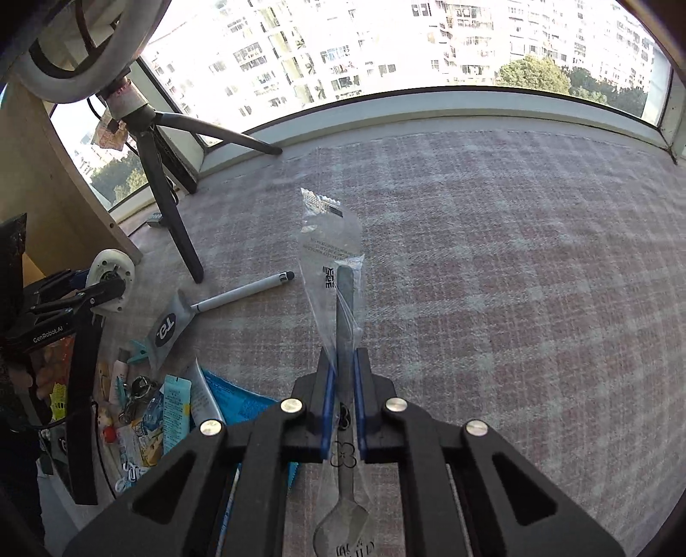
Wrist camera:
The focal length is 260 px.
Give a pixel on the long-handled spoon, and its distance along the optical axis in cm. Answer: (344, 308), 11.0 centimetres
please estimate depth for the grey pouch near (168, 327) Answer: 20.9 centimetres
